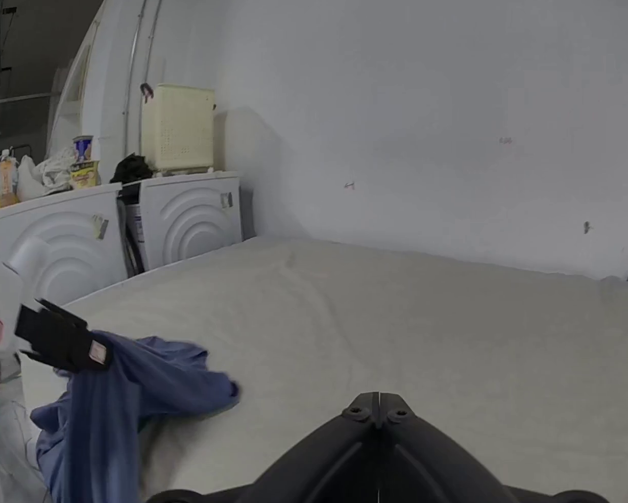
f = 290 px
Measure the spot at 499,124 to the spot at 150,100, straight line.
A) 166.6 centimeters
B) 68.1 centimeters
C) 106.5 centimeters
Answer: A
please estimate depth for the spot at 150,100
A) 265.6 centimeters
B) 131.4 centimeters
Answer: B
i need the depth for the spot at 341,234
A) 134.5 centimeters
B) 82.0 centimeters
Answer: A
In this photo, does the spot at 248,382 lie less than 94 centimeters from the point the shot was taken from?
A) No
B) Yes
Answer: B
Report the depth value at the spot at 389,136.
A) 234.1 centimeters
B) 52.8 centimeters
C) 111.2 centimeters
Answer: C
